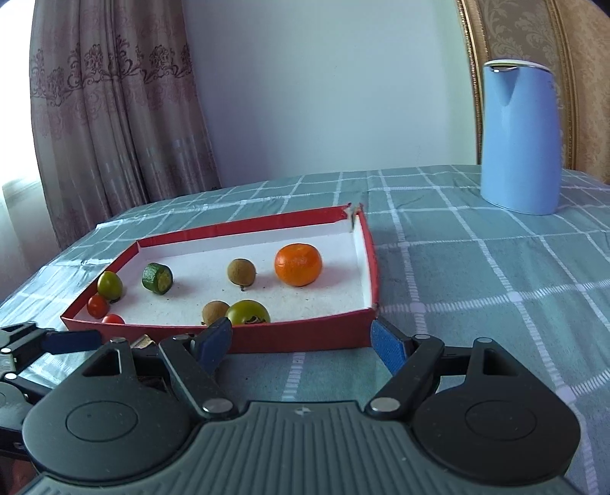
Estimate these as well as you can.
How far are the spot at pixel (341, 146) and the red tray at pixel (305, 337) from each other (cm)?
103.8 centimetres
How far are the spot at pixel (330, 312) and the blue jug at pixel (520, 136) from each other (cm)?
36.1 centimetres
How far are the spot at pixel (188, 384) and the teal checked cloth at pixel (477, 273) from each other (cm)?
25.6 centimetres
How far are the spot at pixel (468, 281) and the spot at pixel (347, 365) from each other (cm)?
13.8 centimetres
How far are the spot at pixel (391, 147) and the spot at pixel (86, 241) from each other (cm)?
105.7 centimetres
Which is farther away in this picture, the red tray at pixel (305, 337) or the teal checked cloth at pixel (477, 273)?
the teal checked cloth
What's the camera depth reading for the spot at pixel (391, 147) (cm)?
100.1 centimetres
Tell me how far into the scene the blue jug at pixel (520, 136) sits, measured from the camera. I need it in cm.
28.8 centimetres
